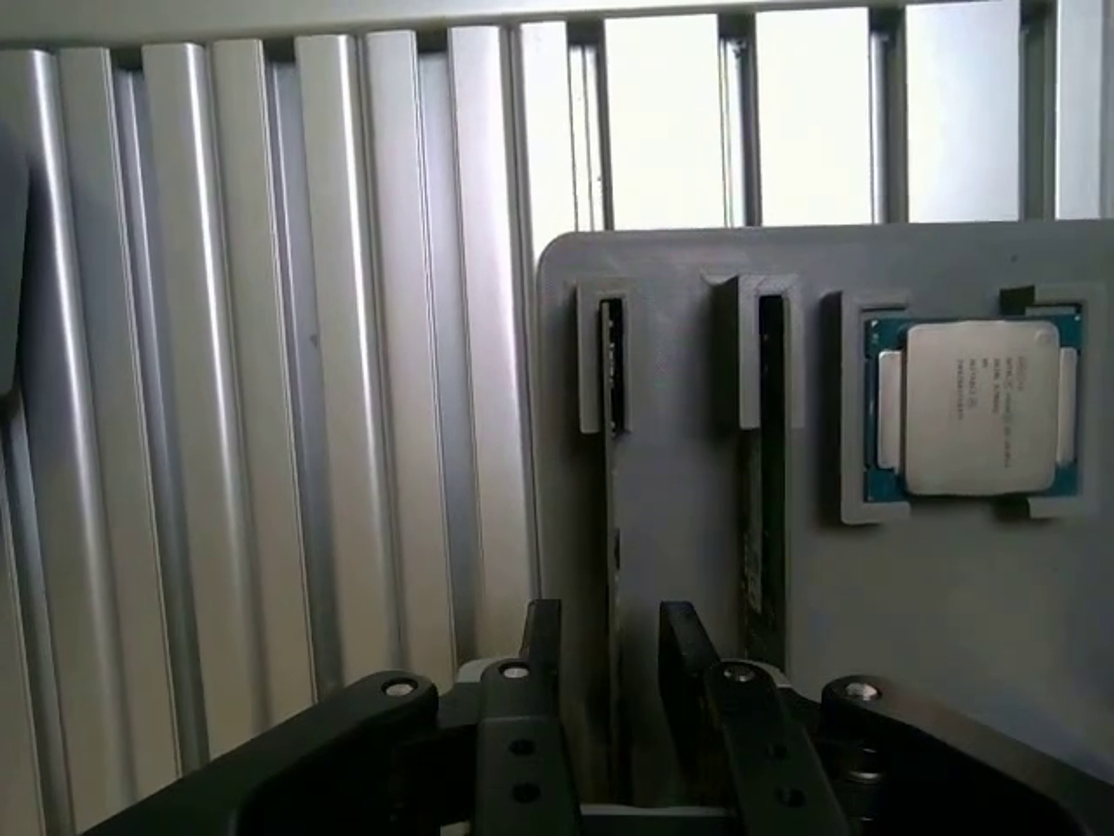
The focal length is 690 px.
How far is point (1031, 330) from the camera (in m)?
0.163
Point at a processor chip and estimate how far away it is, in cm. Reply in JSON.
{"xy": [980, 378], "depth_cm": 16.4}
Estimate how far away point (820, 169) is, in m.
0.182
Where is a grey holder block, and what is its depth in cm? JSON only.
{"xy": [857, 512], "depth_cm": 17.0}
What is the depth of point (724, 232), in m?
0.176
